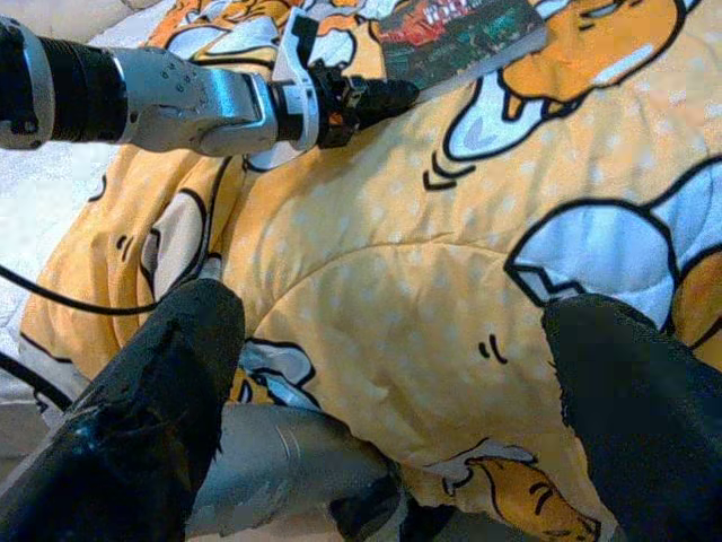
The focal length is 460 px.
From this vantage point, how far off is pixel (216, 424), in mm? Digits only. 80
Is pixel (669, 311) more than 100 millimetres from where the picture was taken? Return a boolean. true
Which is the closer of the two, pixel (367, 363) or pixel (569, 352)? pixel (569, 352)
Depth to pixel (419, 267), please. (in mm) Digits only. 346
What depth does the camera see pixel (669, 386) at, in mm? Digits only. 65
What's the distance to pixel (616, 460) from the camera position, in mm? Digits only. 76
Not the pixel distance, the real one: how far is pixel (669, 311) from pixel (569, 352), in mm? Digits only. 260
